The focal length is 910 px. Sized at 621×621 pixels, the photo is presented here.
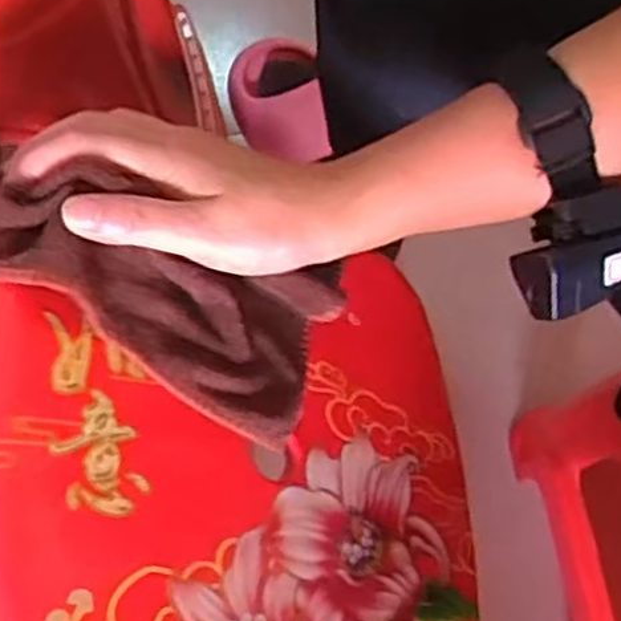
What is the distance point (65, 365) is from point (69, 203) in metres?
0.062

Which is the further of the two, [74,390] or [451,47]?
[451,47]

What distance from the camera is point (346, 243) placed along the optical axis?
37.2 cm

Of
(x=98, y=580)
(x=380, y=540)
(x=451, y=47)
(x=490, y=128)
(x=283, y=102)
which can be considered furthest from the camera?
(x=283, y=102)

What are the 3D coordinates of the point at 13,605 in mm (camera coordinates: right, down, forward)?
(-102, 101, 308)

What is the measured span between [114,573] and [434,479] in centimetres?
19.2

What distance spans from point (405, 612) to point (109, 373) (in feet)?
0.586

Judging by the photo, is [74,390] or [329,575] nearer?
[74,390]

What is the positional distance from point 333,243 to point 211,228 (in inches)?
2.00

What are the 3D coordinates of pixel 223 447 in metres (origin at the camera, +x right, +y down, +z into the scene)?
(-0.037, 0.059, 0.389)

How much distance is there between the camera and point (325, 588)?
39.5 centimetres

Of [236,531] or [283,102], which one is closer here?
[236,531]

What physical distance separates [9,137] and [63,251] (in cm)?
25.9

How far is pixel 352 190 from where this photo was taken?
1.207 feet

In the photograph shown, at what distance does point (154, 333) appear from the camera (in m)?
0.380

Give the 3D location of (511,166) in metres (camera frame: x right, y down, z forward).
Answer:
(0.081, -0.058, 0.370)

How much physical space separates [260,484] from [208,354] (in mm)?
61

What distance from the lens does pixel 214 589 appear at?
35.8 cm

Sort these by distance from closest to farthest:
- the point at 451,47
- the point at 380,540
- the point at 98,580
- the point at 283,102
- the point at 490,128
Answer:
the point at 98,580 < the point at 490,128 < the point at 380,540 < the point at 451,47 < the point at 283,102

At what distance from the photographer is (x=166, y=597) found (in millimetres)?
342

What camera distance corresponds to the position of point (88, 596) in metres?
0.322

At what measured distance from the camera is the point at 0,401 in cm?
33.1

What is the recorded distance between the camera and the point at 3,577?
12.17 inches
